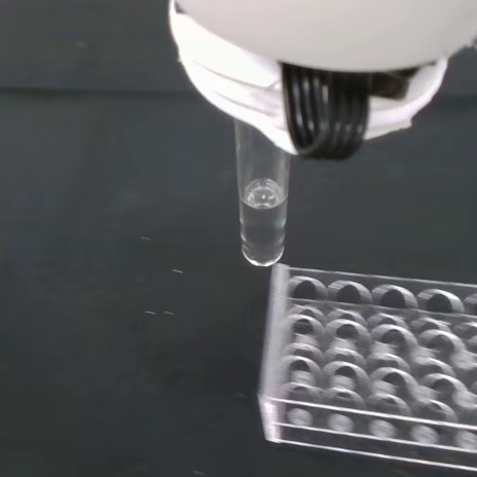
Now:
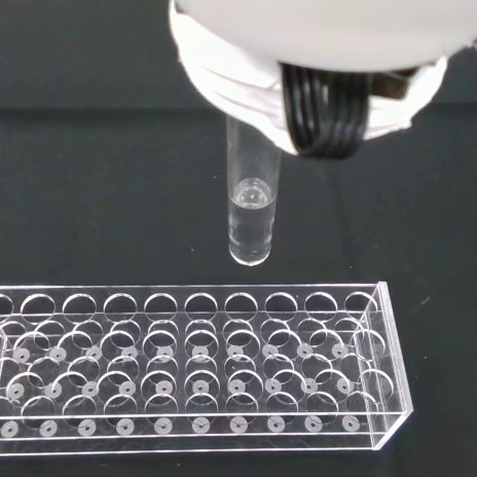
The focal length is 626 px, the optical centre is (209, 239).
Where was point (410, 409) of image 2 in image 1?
out of view
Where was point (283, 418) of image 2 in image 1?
out of view
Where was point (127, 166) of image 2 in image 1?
[405, 155]
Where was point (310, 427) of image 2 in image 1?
out of view
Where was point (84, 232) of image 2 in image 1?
[363, 222]
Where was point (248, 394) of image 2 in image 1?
out of view
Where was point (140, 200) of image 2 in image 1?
[421, 192]
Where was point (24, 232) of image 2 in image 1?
[300, 218]
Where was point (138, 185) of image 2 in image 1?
[418, 176]
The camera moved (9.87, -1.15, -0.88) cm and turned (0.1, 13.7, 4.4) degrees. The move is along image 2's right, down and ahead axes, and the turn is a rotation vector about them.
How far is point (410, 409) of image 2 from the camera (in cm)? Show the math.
Match in image 1: out of view, so can't triangulate
Depth ≈ 37.0 cm
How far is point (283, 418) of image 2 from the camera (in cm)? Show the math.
Match in image 1: out of view, so can't triangulate
Depth ≈ 42.1 cm
